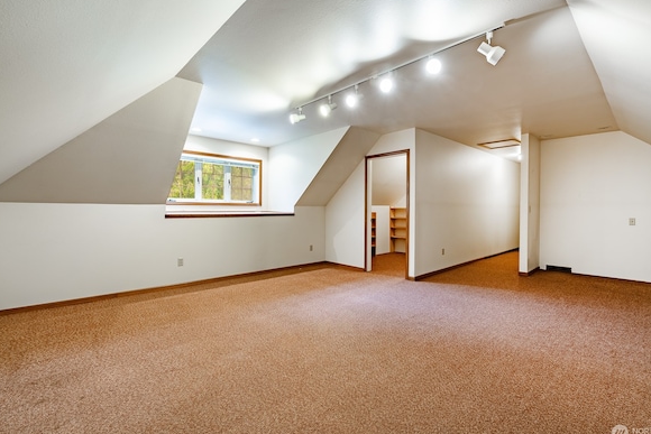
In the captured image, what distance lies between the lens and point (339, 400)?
5.61 ft

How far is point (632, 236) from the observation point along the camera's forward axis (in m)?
4.33

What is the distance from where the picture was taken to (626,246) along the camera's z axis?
4381 millimetres

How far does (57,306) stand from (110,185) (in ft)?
4.74

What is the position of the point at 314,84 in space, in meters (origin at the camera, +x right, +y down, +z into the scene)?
(-0.10, -1.34, 2.96)

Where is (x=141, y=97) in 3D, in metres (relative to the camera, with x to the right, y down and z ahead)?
(-1.78, -1.17, 2.91)

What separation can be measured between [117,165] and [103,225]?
0.82 meters

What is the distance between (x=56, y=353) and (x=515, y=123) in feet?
18.4

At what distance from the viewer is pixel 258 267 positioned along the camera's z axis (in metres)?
5.04

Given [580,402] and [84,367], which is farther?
[84,367]

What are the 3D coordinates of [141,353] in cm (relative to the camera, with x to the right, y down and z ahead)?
(-139, 104, 230)

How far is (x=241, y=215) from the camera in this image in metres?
4.80

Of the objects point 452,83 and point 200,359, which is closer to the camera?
point 200,359

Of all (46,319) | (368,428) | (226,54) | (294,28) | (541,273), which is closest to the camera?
(368,428)

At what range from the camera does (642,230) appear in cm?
424

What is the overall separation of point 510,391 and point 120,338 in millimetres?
2973

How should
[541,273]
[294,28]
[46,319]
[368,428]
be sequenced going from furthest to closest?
[541,273] > [46,319] > [294,28] > [368,428]

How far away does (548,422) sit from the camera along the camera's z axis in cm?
150

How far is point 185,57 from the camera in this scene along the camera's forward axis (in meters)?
2.24

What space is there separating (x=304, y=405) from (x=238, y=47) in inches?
99.2

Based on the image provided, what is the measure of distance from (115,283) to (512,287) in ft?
17.2

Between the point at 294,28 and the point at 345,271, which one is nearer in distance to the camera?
the point at 294,28

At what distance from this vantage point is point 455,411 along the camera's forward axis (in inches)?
63.1
